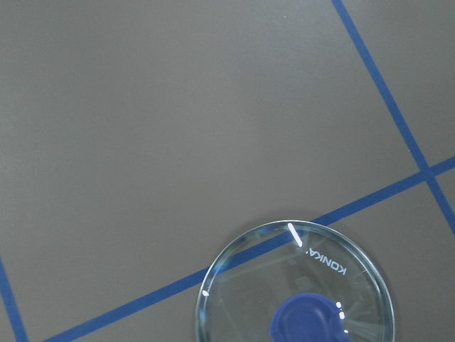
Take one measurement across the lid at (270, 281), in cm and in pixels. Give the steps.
Real size ~ 16.4 cm
Opposite edges: (203, 281), (383, 281)
Apparent size = 383 - 203 = 180 px
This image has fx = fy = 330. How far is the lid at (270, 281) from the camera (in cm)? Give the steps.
Distance from the camera = focal length * real size / apparent size = 330 * 16.4 / 180 = 30.1 cm
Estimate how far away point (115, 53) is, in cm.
33.3
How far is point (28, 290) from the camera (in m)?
0.296
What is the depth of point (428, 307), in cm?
30.3
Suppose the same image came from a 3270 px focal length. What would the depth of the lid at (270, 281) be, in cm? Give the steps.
Distance from the camera = focal length * real size / apparent size = 3270 * 16.4 / 180 = 297.9 cm
